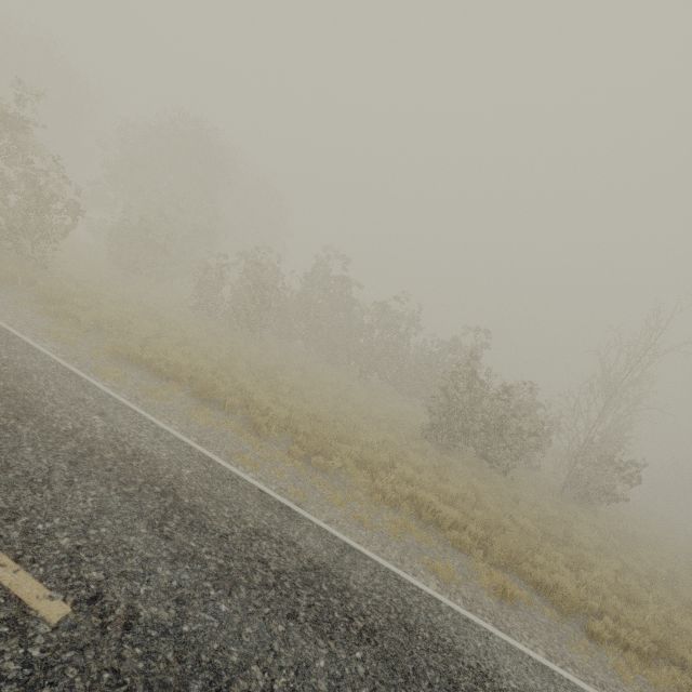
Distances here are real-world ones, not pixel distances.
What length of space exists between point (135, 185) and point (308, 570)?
28199 millimetres

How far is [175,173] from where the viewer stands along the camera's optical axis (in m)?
26.3

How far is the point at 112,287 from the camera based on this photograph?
1593 cm

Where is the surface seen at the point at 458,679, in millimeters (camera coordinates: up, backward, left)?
(-4161, -4316, -1410)

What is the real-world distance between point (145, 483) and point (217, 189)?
27802 millimetres

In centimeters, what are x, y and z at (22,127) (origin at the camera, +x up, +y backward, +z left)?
(745, -1177, 1102)

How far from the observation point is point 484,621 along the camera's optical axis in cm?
595

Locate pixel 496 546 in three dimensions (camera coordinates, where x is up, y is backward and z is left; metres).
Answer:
(-4.71, -8.12, -3.54)

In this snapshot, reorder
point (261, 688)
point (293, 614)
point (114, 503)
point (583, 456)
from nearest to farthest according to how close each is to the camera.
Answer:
1. point (261, 688)
2. point (293, 614)
3. point (114, 503)
4. point (583, 456)

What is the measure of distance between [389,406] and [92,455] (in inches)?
662

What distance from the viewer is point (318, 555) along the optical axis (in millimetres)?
5336

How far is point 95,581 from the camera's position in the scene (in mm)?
3389

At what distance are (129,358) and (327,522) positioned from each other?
7.07 m

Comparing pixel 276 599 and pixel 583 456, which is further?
pixel 583 456

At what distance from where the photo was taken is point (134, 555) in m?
3.85

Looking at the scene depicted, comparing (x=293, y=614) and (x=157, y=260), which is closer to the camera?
(x=293, y=614)

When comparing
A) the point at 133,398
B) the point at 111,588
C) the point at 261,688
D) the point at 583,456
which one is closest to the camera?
the point at 261,688

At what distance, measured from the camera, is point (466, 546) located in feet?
26.5

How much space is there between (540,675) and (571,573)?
17.8ft

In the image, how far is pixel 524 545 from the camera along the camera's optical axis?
30.6ft

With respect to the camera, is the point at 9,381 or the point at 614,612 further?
the point at 614,612

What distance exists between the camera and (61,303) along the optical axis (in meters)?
10.7
